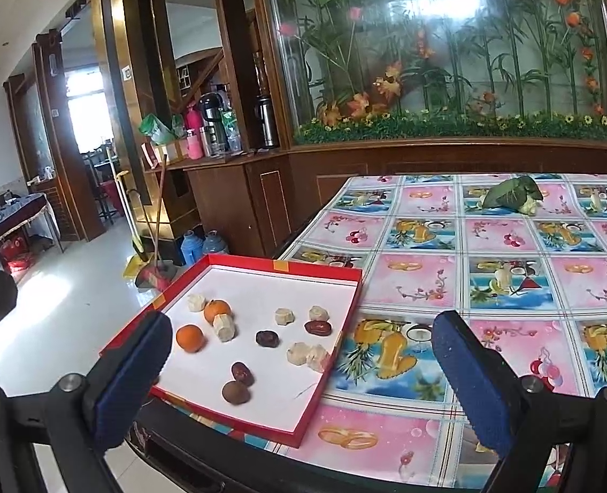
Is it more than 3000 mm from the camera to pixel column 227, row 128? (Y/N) N
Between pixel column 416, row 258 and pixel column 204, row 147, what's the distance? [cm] 168.9 cm
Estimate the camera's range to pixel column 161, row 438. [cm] 27.0 cm
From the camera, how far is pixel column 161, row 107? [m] 1.993 m
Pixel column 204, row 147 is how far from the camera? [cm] 186.8 cm
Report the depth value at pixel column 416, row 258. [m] 0.504 m
